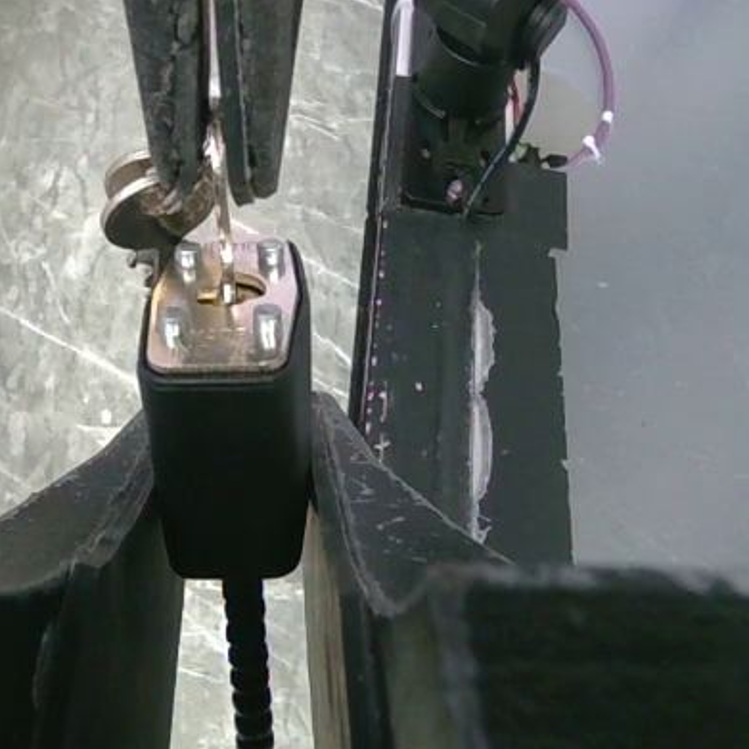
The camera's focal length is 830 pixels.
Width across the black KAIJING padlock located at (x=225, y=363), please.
1.9 centimeters
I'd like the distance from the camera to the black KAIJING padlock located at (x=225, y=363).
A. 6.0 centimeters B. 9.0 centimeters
B
